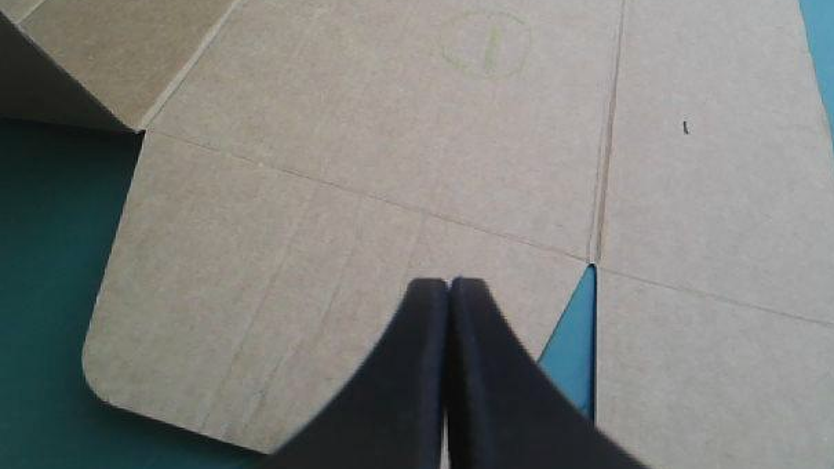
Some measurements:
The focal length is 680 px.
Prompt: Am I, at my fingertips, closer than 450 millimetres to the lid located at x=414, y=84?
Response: Yep

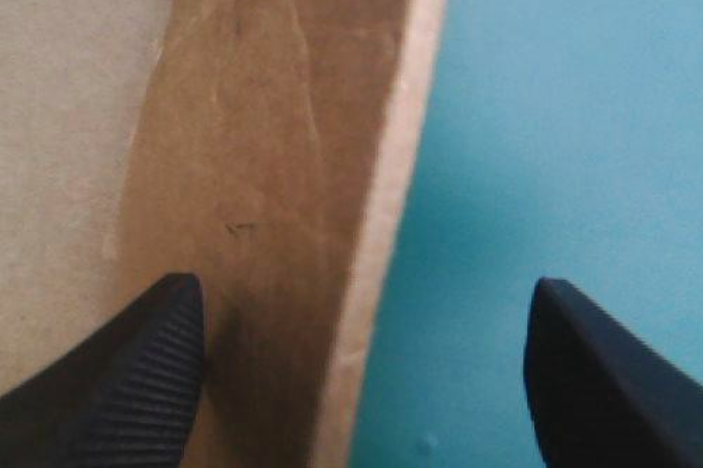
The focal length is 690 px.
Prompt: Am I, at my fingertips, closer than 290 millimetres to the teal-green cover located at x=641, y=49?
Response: Yep

